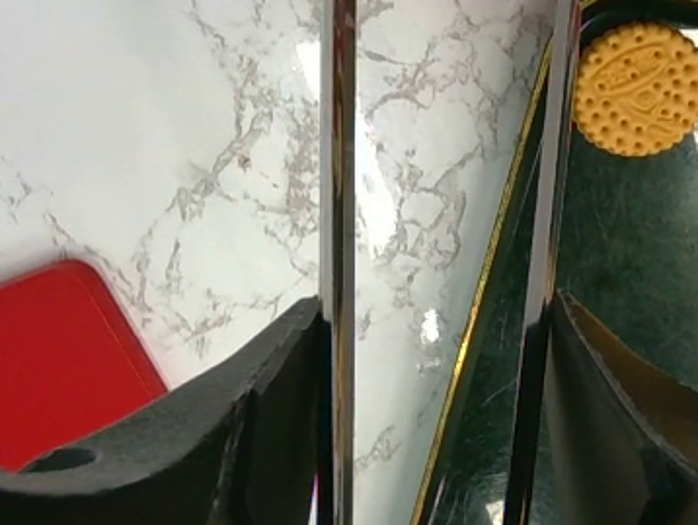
How far is the surface at (156,28) from me, looking through this camera in meters? -> 0.289m.
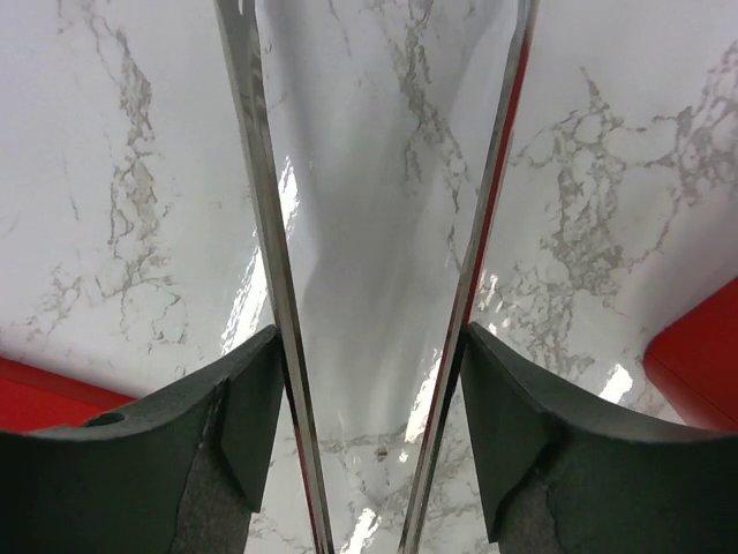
How far is the surface at (195,199) from me, looking through this camera in meters? -> 0.161m.
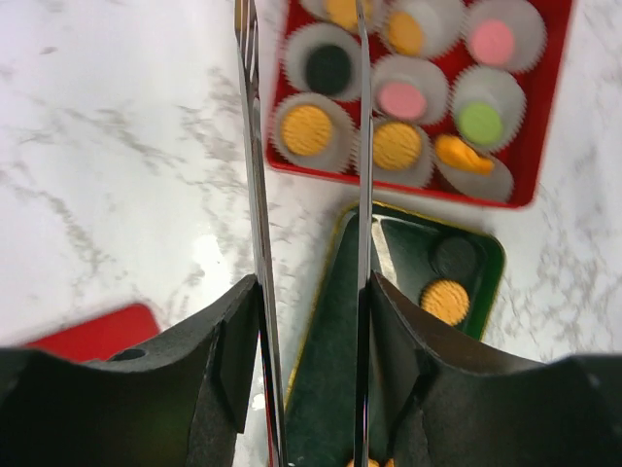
How far is the surface at (52,122) from me, looking through this camera in meters? -> 0.356m.
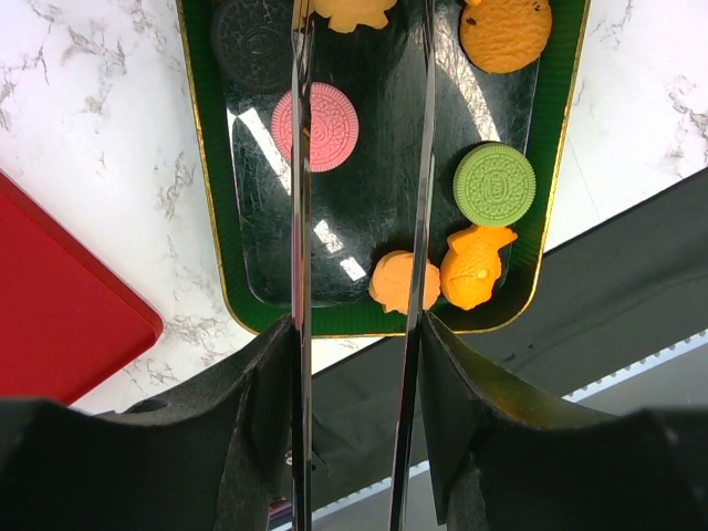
How far is the surface at (505,261) from me, looking through this camera in meters? -> 0.267m.
